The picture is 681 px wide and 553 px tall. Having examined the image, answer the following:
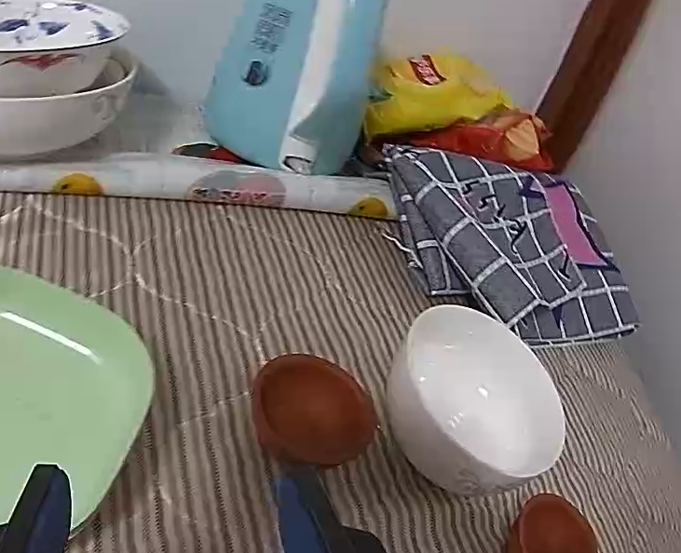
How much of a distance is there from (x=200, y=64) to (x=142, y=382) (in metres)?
0.408

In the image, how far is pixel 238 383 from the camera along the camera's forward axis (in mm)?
329

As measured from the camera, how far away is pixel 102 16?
43.3 centimetres

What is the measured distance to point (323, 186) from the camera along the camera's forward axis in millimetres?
475

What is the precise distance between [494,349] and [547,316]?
0.164 metres

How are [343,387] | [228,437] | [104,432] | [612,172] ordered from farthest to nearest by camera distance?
[612,172] > [343,387] > [228,437] > [104,432]

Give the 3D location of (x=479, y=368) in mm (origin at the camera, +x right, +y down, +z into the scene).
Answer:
(95, 58, 374)

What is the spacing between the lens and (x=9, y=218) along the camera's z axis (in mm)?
347

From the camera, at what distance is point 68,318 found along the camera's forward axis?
272mm

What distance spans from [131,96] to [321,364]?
14.68 inches

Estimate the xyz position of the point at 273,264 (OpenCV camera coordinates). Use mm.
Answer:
(-49, -8, 421)

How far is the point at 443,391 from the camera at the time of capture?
364 mm

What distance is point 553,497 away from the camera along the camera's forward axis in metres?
0.329

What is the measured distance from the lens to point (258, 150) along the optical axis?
0.486m

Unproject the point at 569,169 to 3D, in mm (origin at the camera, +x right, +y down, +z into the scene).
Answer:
(342, -156, 782)

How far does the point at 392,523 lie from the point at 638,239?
1.819 ft

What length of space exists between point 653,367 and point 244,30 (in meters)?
0.599

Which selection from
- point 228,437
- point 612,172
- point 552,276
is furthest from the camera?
point 612,172

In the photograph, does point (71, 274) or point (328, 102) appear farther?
point (328, 102)

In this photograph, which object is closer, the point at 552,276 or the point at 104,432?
the point at 104,432

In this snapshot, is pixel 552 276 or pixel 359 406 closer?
pixel 359 406

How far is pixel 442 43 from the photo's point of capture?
65.4 centimetres

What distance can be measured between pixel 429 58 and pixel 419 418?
44.6 centimetres
